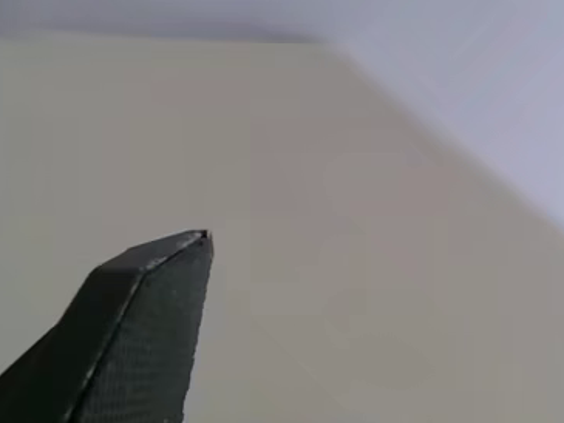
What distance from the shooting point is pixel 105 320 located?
0.069 meters

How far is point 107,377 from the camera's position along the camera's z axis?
6.5 centimetres

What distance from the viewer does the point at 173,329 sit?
0.086 metres

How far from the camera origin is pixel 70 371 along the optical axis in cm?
6.3

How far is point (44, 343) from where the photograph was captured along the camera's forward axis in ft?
0.222

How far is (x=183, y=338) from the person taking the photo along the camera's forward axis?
0.091 m

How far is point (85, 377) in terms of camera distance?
0.062 metres

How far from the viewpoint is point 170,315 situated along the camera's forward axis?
0.279 feet

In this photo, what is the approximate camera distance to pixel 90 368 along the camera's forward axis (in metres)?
0.063
